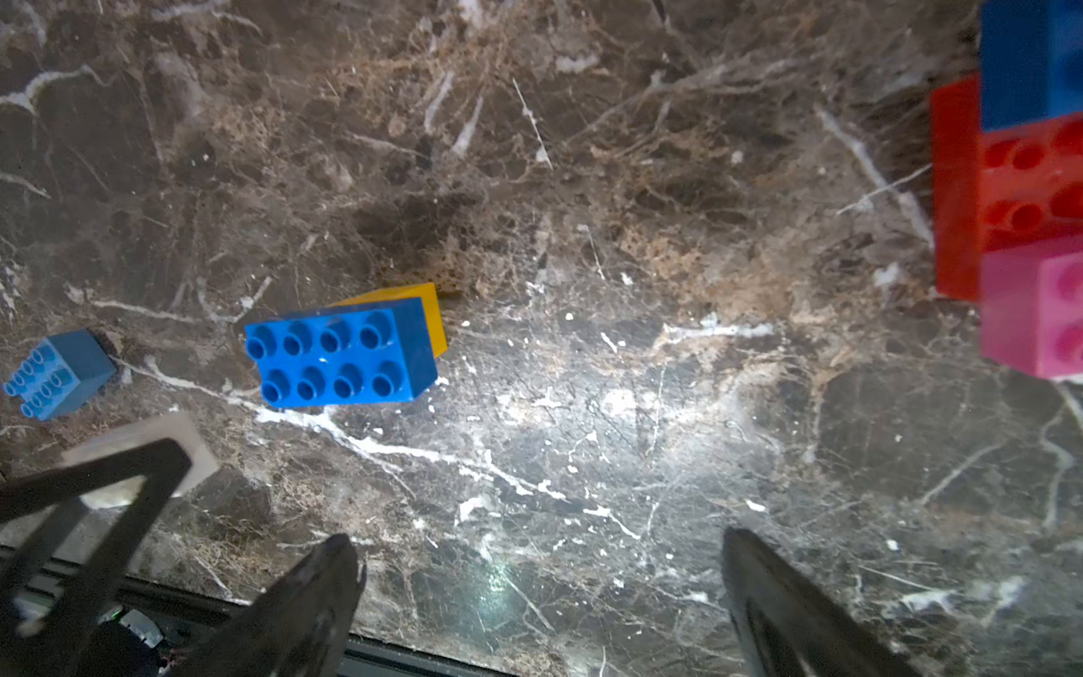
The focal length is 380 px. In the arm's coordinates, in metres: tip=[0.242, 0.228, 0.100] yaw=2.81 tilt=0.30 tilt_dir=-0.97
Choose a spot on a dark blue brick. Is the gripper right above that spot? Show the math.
Dark blue brick: at (344, 354)
Spot straight below the gripper: (589, 395)
Gap right in the picture ≈ -0.079 m
Gap up in the picture ≈ 0.033 m
Picture right, in the arm's axes = (cos(yaw), sin(yaw)) = (cos(2.81), sin(2.81)) = (-0.946, 0.326)
Picture up, in the arm's axes = (-sin(yaw), cos(yaw)) = (-0.326, -0.946)
Move = gap right × picture right + gap up × picture up = -0.079 × (-0.946, 0.326) + 0.033 × (-0.326, -0.946) = (0.064, -0.057) m
Target = tip + move = (0.242, 0.228) + (0.064, -0.057) = (0.306, 0.171) m
Length of the move = √(0.064² + (-0.057)²) = 0.086 m
Lined up (within 0.02 m)? 0.086 ≥ 0.02, so no
